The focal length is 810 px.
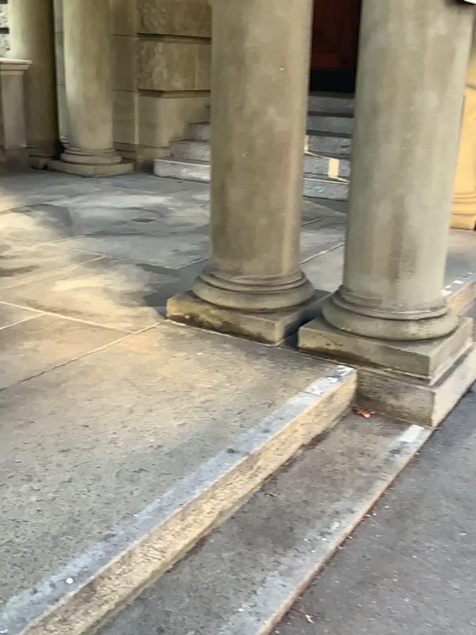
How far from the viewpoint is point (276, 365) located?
321 cm

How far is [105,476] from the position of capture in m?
2.35

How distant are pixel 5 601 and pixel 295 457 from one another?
4.02 ft

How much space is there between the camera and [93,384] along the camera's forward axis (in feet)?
9.71

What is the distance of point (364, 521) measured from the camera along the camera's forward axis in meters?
2.50

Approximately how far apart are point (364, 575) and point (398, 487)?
50 cm

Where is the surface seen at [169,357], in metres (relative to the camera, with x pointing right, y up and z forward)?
(-0.27, -0.16, 3.23)

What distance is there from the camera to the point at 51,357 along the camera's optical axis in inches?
126

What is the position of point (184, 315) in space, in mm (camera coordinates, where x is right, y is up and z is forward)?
(-231, 7, 3565)

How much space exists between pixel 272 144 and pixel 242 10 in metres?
0.54

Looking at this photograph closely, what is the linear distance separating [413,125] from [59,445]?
1.72m

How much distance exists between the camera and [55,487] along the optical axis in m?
2.28

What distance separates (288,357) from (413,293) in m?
0.57

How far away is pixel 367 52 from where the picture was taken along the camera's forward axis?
3037mm

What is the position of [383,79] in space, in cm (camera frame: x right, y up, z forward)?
(55, 90, 302)

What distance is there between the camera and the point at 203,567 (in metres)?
2.21

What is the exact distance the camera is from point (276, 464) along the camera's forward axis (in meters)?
2.73

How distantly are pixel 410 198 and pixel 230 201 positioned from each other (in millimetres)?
792
